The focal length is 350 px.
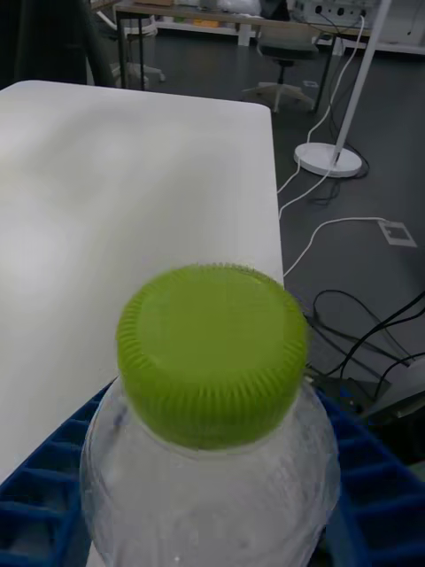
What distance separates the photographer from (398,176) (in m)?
2.306

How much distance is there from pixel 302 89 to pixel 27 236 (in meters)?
3.992

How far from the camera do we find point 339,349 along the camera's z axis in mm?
1242

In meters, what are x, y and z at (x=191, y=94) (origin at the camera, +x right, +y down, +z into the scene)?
(-0.190, -1.867, 3.392)

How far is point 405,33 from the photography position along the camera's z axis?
4485mm

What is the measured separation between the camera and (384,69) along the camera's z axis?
456.2cm

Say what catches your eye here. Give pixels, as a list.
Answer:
- lime-green cap (213, 354)

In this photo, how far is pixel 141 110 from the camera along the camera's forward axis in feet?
2.413

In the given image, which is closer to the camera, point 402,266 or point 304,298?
point 304,298

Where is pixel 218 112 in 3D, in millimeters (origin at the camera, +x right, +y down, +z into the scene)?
(16, -377, 761)

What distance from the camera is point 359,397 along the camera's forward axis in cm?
86.3

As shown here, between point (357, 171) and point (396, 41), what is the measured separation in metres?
3.687

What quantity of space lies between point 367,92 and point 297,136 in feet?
5.618

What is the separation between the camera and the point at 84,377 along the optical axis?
0.278 m

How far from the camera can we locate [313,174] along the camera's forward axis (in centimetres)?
226.2

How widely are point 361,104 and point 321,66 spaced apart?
50.42 inches

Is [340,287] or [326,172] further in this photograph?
[326,172]

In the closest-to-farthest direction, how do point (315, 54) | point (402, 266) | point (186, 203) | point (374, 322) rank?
point (186, 203) < point (374, 322) < point (402, 266) < point (315, 54)
